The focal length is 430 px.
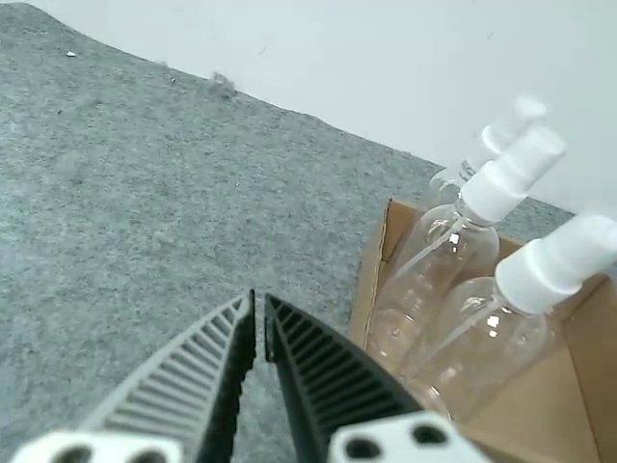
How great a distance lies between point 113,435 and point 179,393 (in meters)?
0.016

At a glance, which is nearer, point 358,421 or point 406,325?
point 358,421

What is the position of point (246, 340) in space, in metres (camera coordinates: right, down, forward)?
(-0.016, 0.029, 0.119)

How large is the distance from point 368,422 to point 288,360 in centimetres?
2.8

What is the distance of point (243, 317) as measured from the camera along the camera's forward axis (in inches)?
4.73

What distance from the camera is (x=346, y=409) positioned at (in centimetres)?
8.8

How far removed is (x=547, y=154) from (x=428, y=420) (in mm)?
154

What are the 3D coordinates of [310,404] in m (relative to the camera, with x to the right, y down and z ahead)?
(0.001, 0.035, 0.091)

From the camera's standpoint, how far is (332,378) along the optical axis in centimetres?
9.7

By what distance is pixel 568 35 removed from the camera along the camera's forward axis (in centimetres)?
41.9

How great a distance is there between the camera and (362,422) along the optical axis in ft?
0.280

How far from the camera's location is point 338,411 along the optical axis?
0.088 m

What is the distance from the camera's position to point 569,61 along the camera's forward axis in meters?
0.433

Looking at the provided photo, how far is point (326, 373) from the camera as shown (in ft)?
0.325

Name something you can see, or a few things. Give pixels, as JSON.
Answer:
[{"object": "box", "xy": [372, 269]}]

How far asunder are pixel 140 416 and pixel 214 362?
20mm

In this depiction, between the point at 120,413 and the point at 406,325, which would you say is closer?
the point at 120,413
